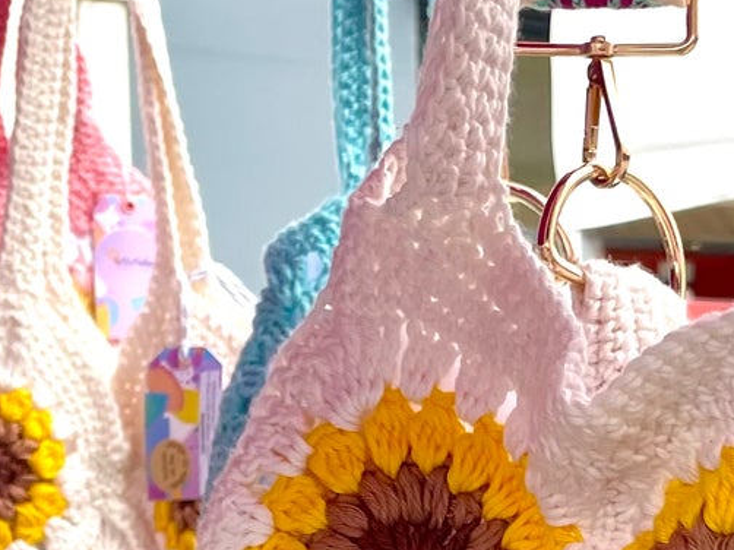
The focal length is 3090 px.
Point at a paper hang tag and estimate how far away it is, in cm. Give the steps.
Location: (180, 420)
Endpoints: (173, 498), (189, 345)
Apparent size = √((189 − 173)² + (498 − 345)²) = 154 px
Actual size ≈ 9.0 cm
Depth = focal length × actual size / apparent size = 3090 × 9.0 / 154 = 180.6 cm
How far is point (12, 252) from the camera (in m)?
1.811
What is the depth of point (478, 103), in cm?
133.6
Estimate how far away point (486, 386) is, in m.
1.375
